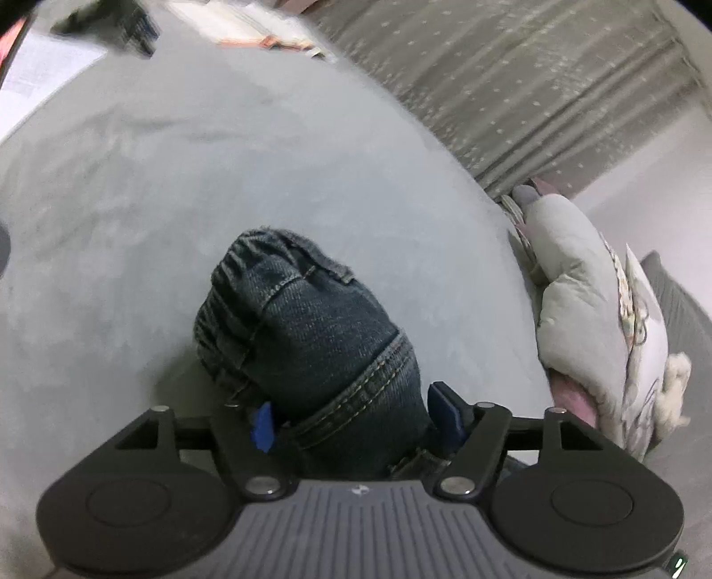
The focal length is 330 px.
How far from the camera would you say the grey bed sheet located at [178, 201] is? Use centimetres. About 26.8 centimetres
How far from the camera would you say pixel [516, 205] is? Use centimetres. About 207.4 centimetres
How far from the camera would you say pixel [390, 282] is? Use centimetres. About 43.4 centimetres
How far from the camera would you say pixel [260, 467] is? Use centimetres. About 6.5 centimetres
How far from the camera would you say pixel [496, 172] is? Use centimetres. About 213.2 centimetres
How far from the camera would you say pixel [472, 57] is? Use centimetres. About 165.1 centimetres
